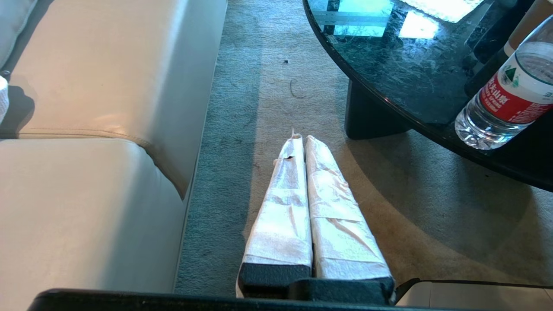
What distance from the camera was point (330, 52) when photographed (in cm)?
48.4

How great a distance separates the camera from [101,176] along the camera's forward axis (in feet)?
1.211

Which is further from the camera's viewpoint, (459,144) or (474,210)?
(474,210)

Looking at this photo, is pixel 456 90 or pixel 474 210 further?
pixel 474 210

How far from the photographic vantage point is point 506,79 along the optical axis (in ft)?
0.958

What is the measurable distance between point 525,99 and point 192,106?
0.537 m

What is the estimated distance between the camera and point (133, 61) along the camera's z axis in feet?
1.534

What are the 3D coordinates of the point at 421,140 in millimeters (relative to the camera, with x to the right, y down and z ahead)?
(479, -67, 911)

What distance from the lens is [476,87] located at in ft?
1.401

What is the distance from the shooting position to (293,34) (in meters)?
1.183

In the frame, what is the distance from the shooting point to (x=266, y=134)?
92.8cm

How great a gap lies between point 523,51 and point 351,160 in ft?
2.009

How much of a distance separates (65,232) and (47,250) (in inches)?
0.93

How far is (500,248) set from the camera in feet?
2.447

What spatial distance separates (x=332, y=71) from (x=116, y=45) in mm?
783

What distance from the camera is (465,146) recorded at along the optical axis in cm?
37.2

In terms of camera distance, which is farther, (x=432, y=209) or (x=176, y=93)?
(x=432, y=209)

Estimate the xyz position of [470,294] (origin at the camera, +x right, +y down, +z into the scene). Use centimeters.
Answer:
(31.8, 21.7, 45.1)

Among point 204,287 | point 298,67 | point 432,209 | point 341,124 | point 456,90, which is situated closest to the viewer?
point 456,90

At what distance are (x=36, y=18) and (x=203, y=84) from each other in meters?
0.317

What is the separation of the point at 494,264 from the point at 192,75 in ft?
2.919

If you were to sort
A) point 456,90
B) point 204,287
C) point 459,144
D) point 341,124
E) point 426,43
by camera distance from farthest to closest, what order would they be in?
1. point 341,124
2. point 204,287
3. point 426,43
4. point 456,90
5. point 459,144

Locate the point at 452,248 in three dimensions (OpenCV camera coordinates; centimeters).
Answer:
(47.9, 23.5, 74.7)
